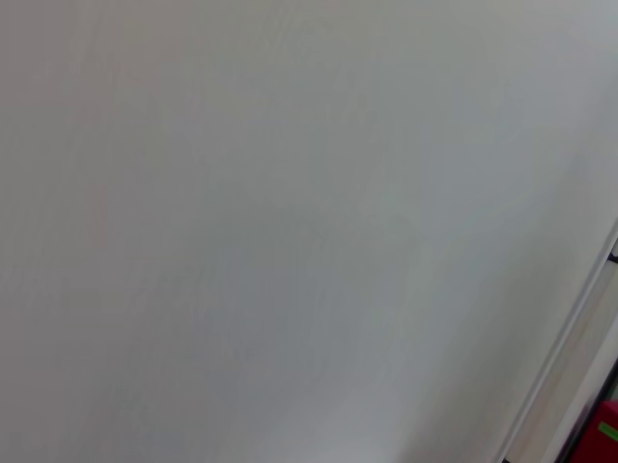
(1) What distance separates the point at column 485, row 60 from the camera (centimeters)? A rough figure will do. Digits only.
Solution: 53
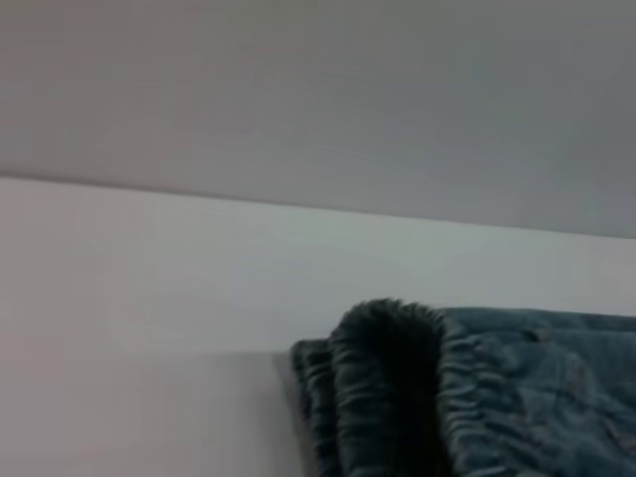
(2) What distance separates the point at column 176, row 322 from the camera (centimeters)? A rough figure will do. Digits only.
Solution: 29
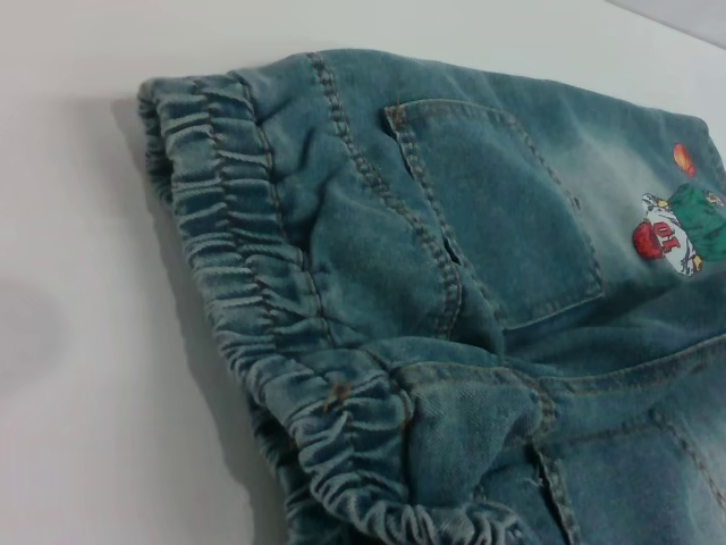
(3) What distance separates the point at column 661, row 162 from the camera (centimeters)? A rough figure will do. Digits only.
Solution: 50
